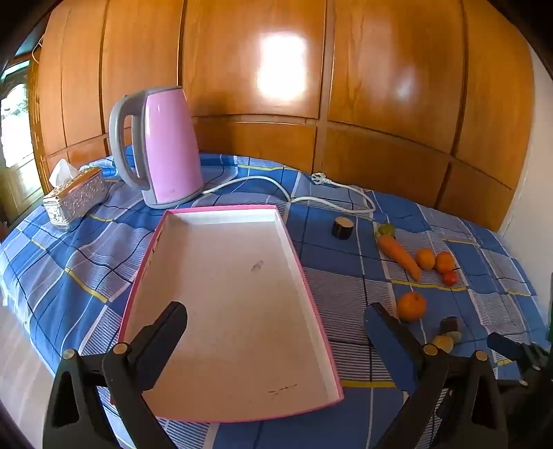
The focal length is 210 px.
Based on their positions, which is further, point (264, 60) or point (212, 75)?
point (212, 75)

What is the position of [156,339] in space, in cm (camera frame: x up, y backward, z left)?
(-4.2, -7.2, 5.0)

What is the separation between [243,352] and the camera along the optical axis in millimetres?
178

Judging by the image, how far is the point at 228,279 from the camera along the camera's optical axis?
251 millimetres

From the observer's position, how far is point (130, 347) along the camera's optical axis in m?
0.063

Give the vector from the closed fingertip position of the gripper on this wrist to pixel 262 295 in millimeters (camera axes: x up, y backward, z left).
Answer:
(-28, -105, 14)

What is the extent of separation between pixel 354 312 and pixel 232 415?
0.171 metres

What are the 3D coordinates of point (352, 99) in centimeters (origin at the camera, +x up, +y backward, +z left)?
(32.8, -39.4, -18.1)

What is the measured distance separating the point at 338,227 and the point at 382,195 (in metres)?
0.246

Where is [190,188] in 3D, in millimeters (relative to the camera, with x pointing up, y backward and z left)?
(104, -395, 169)

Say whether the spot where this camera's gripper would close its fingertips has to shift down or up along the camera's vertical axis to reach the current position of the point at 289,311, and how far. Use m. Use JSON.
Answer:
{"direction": "down", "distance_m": 0.042}

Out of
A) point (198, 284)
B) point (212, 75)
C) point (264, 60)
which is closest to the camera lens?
point (198, 284)

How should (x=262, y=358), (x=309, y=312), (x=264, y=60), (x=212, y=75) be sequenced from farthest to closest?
(x=212, y=75) > (x=264, y=60) > (x=309, y=312) > (x=262, y=358)

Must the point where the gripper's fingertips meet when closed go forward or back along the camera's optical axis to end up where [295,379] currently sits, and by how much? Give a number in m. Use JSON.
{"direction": "forward", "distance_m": 0.029}

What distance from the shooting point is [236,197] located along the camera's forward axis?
393 millimetres

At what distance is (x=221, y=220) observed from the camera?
339 millimetres

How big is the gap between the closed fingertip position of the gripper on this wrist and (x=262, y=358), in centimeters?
8.8

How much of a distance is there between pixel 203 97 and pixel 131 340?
55.3cm

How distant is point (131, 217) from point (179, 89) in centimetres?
26.7

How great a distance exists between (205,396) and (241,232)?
0.238 meters

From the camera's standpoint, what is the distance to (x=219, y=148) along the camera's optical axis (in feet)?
1.721

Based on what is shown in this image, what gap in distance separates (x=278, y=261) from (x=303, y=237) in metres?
0.077

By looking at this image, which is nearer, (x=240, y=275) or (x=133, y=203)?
(x=240, y=275)

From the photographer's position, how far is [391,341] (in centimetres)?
7.5

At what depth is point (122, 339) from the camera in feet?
0.461

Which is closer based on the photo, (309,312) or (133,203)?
(309,312)

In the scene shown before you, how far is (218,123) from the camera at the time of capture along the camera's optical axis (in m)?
0.485
